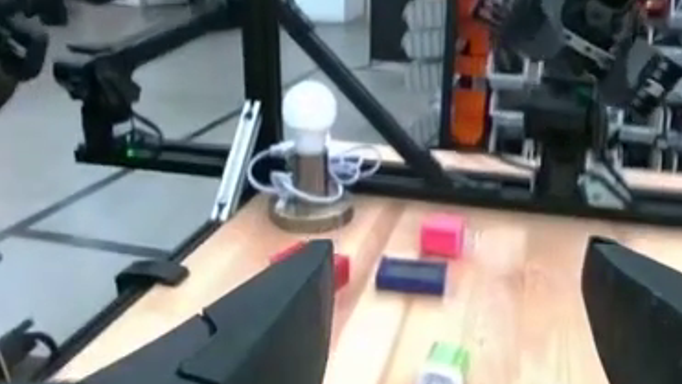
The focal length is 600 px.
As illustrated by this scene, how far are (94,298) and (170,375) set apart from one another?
2202mm

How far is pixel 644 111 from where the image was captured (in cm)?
49.0

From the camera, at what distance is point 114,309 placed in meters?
0.523

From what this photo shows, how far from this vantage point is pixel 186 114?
12.078 ft

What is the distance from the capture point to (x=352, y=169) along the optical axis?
0.710m

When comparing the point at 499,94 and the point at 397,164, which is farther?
the point at 499,94

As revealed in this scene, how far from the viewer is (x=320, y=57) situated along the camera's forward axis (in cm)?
68.1

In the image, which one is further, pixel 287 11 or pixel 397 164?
pixel 397 164

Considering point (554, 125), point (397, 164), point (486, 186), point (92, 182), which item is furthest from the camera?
point (92, 182)

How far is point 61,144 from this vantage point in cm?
359.5

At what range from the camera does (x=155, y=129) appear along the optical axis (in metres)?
0.873

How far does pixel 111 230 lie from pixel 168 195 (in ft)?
1.265

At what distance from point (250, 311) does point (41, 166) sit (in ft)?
11.603

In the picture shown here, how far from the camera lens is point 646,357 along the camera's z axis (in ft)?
0.262

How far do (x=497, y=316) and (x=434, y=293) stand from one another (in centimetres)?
6.0

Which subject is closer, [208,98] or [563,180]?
[563,180]

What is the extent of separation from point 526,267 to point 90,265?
2.055 m

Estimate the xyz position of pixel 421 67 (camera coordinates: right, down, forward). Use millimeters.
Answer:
(403, -617, 2874)

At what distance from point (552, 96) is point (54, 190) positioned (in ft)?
9.299

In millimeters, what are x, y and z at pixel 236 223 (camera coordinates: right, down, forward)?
(-112, 33, 667)

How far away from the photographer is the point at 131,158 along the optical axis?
32.76 inches

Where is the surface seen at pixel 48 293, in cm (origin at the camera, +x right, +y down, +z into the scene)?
(-98.3, 33.9, 213.2)

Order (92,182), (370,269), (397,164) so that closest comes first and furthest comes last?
(370,269), (397,164), (92,182)
